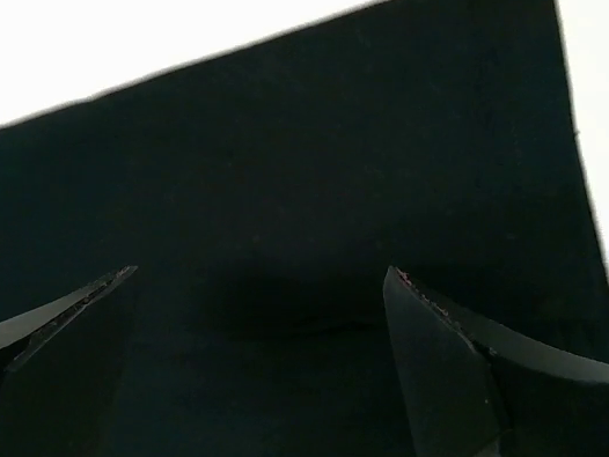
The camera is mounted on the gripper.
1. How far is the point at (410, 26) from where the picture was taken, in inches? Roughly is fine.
around 7 in
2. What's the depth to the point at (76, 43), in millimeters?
around 202 mm
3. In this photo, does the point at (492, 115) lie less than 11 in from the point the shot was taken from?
yes
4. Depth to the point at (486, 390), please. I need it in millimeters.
around 79 mm
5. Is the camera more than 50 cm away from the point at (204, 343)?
no
